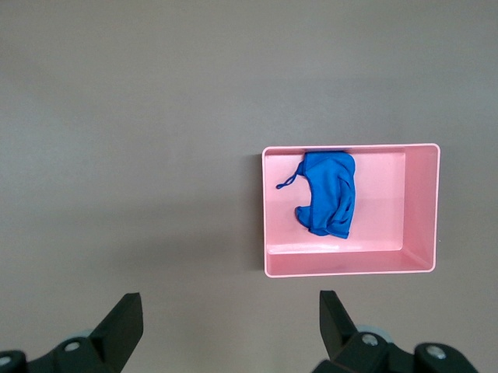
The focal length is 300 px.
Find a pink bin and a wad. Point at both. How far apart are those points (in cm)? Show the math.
Pink bin: pixel (420, 202), depth: about 60.8 cm
Wad: pixel (328, 193), depth: about 62.1 cm
Difference in the image plane: about 18.5 cm
Depth difference = 62.1 - 60.8 = 1.3 cm
Straight-line distance = sqrt(difference in the image plane^2 + depth difference^2) = sqrt(18.5^2 + 1.3^2) = 18.5 cm
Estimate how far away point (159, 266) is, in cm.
66.4
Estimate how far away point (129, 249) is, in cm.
65.8
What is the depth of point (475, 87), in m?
0.62
